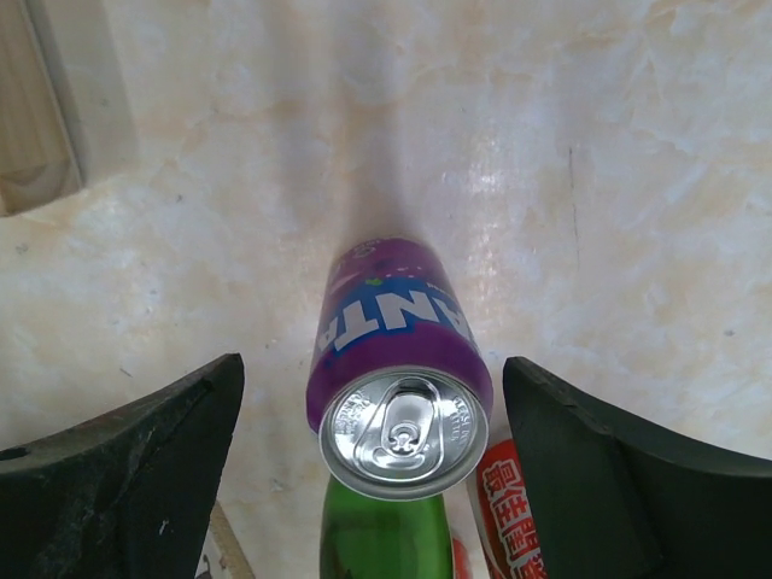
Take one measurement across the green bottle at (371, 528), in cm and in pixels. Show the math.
Actual size ~ 6.5 cm
Edges: (322, 528), (448, 528)
Apparent size = 448 - 322 = 126 px
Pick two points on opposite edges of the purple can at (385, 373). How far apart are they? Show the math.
Actual size ~ 5.9 cm
Edges: (306, 407), (471, 338)
Apparent size = sqrt((471 - 306)**2 + (407 - 338)**2) = 179 px
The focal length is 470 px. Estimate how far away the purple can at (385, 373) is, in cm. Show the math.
Distance from the camera = focal length * actual size / apparent size = 470 * 5.9 / 179 = 15.5 cm
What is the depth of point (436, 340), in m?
0.149
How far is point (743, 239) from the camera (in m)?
0.251
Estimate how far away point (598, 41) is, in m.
0.209
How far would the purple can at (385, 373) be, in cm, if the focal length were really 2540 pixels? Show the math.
Distance from the camera = focal length * actual size / apparent size = 2540 * 5.9 / 179 = 83.7 cm
